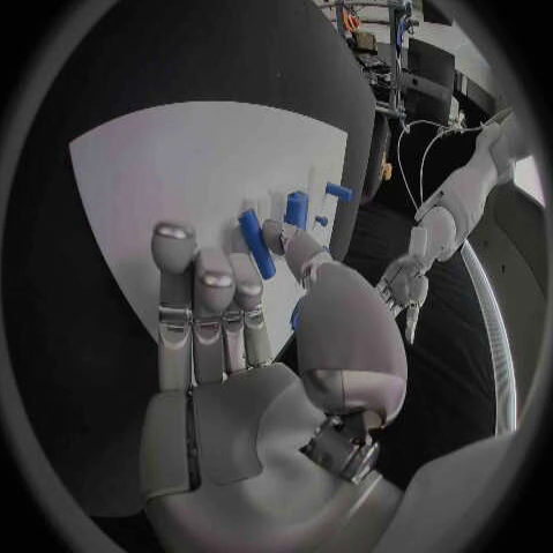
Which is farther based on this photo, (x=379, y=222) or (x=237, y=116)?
(x=379, y=222)

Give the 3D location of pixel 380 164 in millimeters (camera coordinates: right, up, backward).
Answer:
(903, 770, -1031)

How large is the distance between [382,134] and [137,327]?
1548mm

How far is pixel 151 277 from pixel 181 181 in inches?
2.25

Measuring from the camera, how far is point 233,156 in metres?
0.105

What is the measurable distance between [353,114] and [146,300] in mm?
443

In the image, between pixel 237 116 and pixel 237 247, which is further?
pixel 237 247

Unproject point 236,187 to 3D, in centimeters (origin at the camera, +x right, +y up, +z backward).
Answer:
(-3.3, 6.0, -11.8)

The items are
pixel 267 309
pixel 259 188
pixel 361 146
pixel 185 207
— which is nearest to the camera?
pixel 185 207

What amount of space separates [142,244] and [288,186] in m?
0.152

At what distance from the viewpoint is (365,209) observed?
6.838ft

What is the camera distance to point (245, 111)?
9.5 cm

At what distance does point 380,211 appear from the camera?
2101 mm

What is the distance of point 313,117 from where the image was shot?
16.0 centimetres

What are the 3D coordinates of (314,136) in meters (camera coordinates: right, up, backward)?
(0.052, 0.150, -0.173)

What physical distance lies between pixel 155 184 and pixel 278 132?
0.388 ft

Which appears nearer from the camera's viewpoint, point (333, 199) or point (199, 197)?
point (199, 197)

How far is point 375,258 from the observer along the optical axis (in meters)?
1.382

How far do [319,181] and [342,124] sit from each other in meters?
0.129

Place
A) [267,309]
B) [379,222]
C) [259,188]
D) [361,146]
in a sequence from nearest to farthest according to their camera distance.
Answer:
1. [259,188]
2. [267,309]
3. [361,146]
4. [379,222]

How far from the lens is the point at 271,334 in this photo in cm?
29.3

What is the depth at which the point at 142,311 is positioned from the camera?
3.46 inches

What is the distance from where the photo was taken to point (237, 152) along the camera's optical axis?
10.6 cm
